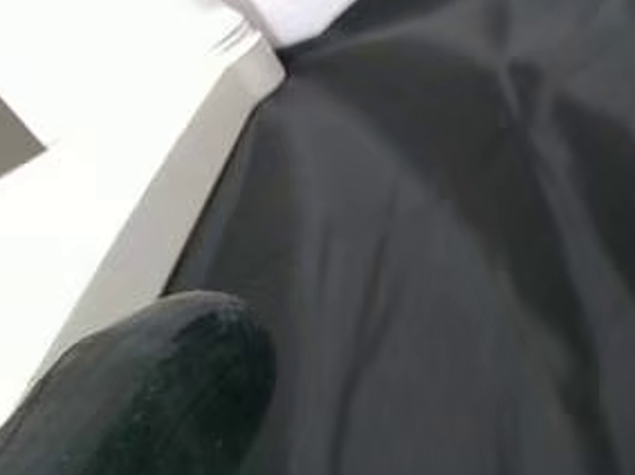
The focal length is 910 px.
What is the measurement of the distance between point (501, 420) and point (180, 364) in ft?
0.47

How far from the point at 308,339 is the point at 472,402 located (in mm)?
85

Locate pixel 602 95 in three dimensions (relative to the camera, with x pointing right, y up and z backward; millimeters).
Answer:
(105, 53, -323)

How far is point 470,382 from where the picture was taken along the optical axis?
23.1 cm

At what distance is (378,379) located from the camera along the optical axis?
255 millimetres

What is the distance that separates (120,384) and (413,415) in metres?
0.17

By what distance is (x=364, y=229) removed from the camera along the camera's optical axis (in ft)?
1.12

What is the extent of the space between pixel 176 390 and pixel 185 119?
450 mm

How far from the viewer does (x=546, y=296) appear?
24.1 cm

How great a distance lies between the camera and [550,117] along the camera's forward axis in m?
0.33

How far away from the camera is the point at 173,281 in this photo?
42.3 cm

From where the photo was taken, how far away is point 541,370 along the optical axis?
0.715 ft

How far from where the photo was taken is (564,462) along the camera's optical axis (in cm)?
19.1

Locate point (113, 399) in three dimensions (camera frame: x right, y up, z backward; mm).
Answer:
(-16, -13, -75)

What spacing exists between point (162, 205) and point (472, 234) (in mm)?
207

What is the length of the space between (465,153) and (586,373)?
15.3 cm

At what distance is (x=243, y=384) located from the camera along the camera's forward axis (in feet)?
0.30

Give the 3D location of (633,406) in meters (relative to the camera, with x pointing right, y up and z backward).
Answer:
(0.069, -0.037, -0.191)
